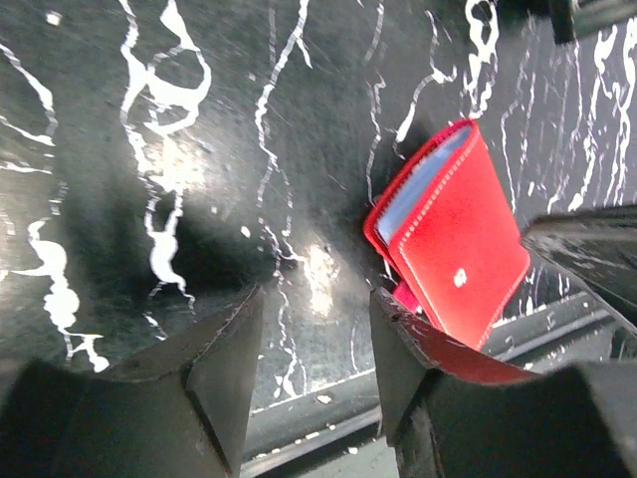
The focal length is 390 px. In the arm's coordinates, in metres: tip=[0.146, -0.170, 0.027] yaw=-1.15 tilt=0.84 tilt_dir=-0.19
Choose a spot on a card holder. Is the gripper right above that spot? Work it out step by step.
Card holder: at (441, 224)
Spot straight below the gripper: (290, 279)
Gap right in the picture ≈ 0.058 m
Gap up in the picture ≈ 0.024 m
Picture right, in the arm's axes = (cos(yaw), sin(yaw)) = (cos(-1.15), sin(-1.15)) = (0.408, -0.913)
Picture up, in the arm's axes = (-sin(yaw), cos(yaw)) = (0.913, 0.408)
Move = gap right * picture right + gap up * picture up = 0.058 * (0.408, -0.913) + 0.024 * (0.913, 0.408) = (0.046, -0.043) m
Goal = tip + move = (0.146, -0.170) + (0.046, -0.043) = (0.192, -0.213) m
Distance to move = sqrt(0.046^2 + (-0.043)^2) = 0.063 m
Lined up (within 0.02 m)? 0.063 >= 0.02, so no
